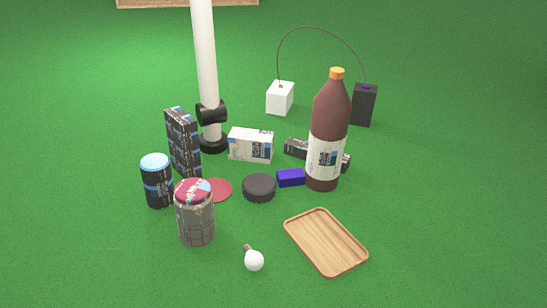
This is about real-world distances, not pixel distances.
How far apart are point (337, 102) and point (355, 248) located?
0.314m

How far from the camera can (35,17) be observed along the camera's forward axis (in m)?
2.003

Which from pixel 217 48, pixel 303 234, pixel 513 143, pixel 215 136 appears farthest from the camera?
pixel 217 48

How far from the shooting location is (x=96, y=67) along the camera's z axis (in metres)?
1.515

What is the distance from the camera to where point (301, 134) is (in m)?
1.173

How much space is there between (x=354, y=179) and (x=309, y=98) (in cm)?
46.2

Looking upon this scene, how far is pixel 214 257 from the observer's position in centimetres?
77.6

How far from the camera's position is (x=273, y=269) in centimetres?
75.8

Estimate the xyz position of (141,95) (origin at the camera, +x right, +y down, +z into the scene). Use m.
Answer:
(-0.468, -0.206, 1.337)

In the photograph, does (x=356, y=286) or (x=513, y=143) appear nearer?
(x=356, y=286)

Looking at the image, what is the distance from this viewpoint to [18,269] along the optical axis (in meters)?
0.735

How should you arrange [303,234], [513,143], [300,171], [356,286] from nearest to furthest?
[356,286] → [303,234] → [300,171] → [513,143]

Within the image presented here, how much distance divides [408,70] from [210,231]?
1.213 m

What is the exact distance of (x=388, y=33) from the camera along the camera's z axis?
2024 millimetres

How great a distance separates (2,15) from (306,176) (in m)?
2.008

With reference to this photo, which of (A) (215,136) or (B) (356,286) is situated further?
(A) (215,136)

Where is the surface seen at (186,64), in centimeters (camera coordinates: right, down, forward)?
(-36.3, -37.4, 157.7)

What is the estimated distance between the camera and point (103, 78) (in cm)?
143.6

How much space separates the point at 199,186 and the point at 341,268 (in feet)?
1.083

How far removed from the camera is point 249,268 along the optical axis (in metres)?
0.736

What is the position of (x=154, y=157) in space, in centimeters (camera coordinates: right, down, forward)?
(-26.5, 0.7, 84.3)

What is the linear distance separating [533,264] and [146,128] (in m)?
1.058
